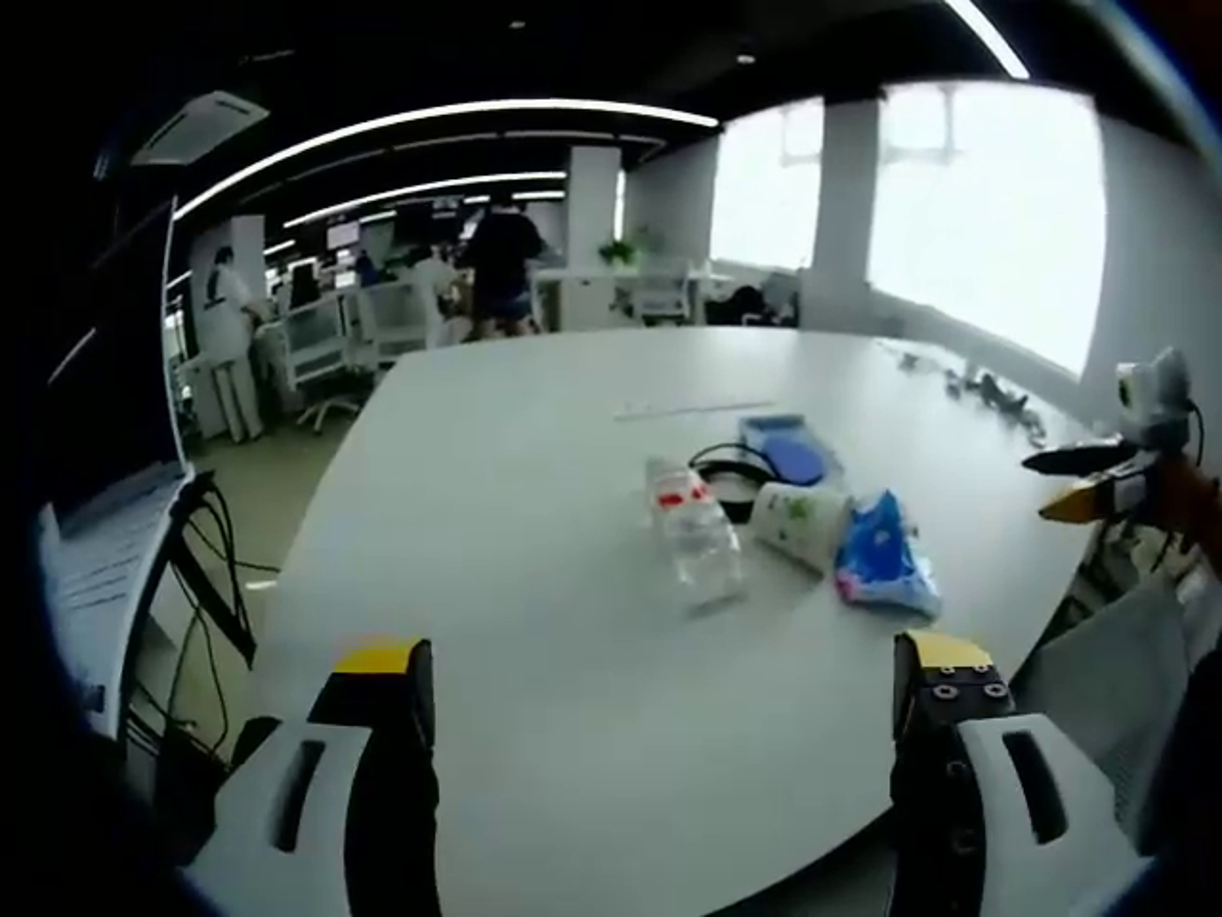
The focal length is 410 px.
> To pick up the white paper cup, how wide is it across?
about 0.061 m
> Which sits further from the lens, the thin white strip at (506, 176) or the white paper cup?
the thin white strip
